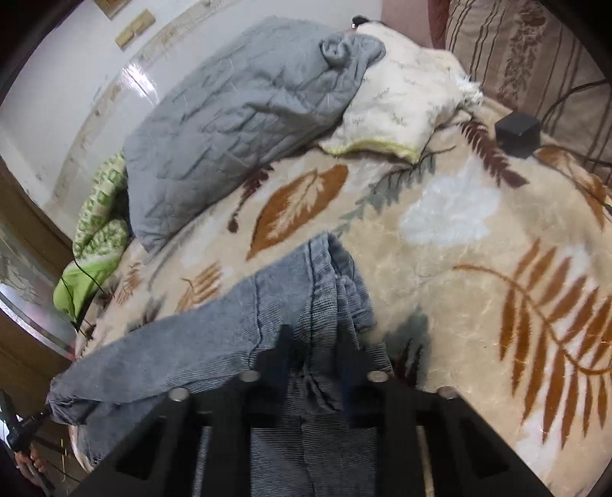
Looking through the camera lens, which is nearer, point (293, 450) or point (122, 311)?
point (293, 450)

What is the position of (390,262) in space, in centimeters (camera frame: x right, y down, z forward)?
(6.0, -0.6, 17.0)

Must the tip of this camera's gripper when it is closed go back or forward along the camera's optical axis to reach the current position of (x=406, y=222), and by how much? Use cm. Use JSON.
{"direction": "forward", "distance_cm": 5.2}

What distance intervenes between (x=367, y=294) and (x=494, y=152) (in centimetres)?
20.5

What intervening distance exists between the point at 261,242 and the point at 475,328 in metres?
0.24

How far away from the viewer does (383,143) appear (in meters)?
0.23

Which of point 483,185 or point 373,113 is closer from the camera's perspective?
point 483,185

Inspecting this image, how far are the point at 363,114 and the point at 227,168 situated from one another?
0.773 feet

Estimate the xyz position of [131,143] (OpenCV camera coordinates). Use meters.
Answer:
(-0.481, -0.339, 0.425)

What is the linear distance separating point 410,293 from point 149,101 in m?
0.98

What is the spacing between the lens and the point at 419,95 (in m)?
0.20

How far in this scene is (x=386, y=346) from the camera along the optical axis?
5.56 inches

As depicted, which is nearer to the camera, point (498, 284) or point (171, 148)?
point (498, 284)

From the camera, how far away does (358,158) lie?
0.914 ft

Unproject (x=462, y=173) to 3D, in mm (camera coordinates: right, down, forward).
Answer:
(152, -96, 185)

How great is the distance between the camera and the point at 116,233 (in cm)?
53.8

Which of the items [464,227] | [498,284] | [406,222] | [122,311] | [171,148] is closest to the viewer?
[498,284]

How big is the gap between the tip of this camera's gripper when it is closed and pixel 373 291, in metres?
0.06

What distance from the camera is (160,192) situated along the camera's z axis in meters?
0.38

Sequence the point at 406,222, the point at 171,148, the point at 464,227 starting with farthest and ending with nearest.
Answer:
the point at 171,148 > the point at 406,222 > the point at 464,227

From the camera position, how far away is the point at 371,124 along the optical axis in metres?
0.24

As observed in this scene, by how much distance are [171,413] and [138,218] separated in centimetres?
52.0

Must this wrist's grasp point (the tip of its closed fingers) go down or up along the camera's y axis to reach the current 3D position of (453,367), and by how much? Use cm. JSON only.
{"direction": "down", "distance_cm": 2.0}

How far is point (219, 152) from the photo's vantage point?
0.33 metres

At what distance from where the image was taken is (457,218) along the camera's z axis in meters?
0.16

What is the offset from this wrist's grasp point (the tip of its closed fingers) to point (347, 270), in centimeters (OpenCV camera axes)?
(2.3, -3.6, 2.4)

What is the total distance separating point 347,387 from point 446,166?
0.23 metres
